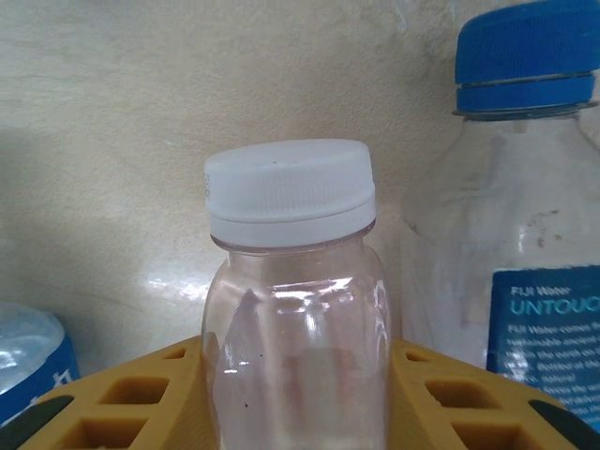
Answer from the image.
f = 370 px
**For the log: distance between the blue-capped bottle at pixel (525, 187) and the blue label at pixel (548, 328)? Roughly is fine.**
Approximately 3 cm

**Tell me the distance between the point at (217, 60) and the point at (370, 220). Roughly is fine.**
Approximately 7 cm

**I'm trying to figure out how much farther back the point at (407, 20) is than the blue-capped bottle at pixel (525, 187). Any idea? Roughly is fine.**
Approximately 3 cm

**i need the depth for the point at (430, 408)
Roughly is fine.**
Approximately 6 cm

